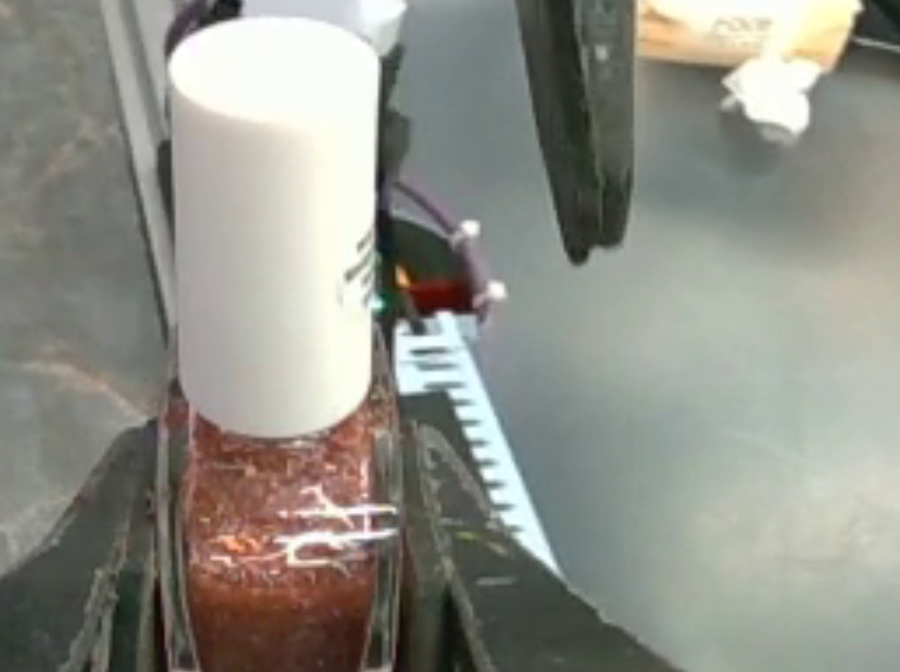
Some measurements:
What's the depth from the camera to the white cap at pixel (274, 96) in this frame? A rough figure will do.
It's 10 cm away.

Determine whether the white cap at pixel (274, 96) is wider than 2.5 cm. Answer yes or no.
no

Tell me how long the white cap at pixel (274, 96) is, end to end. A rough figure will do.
Maybe 3 cm.

